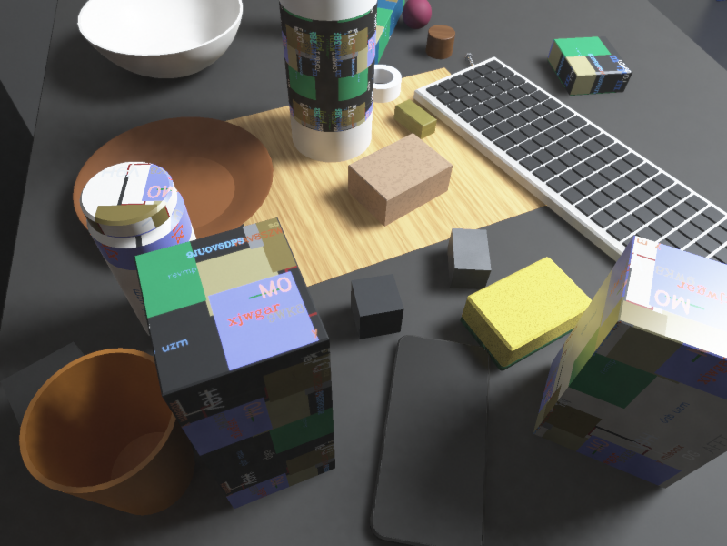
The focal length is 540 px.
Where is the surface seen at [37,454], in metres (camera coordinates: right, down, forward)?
(-0.178, 0.099, 0.296)

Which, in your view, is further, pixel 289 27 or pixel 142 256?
pixel 289 27

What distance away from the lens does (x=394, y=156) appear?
53.0cm

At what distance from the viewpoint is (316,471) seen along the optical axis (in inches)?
14.70

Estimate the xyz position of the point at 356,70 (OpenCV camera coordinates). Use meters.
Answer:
(-0.006, -0.187, 0.500)

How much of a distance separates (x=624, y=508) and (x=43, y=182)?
59.2cm

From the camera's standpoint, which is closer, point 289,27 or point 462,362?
point 462,362

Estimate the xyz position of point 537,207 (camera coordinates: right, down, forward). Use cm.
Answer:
(17.5, -6.5, 54.5)

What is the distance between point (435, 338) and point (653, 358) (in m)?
0.189

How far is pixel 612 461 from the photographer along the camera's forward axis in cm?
38.4

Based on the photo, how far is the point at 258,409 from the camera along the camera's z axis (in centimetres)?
26.5

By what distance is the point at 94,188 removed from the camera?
1.116ft

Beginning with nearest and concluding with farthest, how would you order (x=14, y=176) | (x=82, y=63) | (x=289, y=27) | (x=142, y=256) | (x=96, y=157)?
(x=142, y=256)
(x=289, y=27)
(x=96, y=157)
(x=82, y=63)
(x=14, y=176)

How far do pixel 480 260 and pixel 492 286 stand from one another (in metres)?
0.034

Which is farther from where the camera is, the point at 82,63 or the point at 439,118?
the point at 82,63

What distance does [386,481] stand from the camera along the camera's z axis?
0.372m

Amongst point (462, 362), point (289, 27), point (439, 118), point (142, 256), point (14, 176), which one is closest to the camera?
point (142, 256)

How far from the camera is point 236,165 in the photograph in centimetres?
55.9

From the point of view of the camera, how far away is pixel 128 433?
381 mm

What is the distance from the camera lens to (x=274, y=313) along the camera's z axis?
0.246m

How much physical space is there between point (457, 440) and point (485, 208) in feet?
0.805

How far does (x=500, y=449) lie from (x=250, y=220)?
30.4cm

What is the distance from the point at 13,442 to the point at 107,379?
0.118 m
